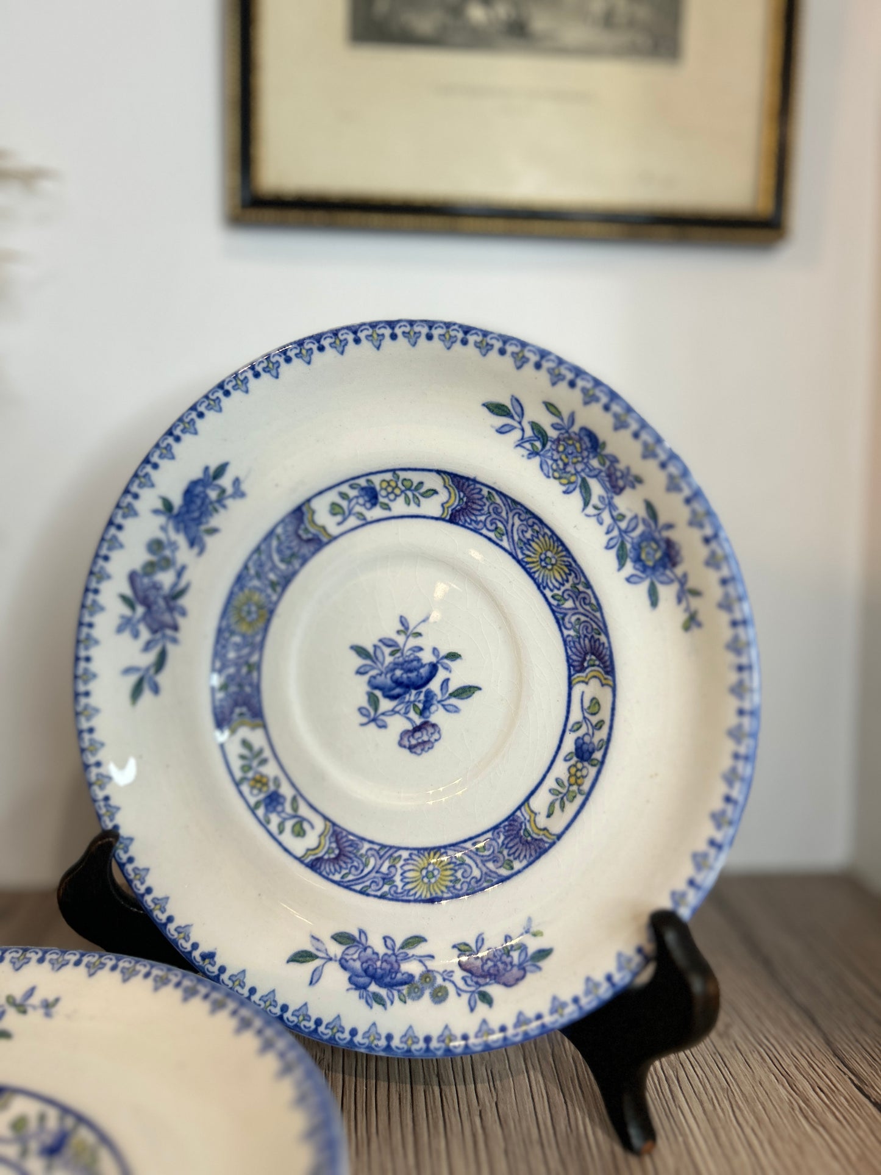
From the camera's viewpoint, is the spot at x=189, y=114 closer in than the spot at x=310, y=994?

no

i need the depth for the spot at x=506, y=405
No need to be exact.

about 20cm

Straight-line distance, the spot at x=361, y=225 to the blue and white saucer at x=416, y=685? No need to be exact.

about 12cm

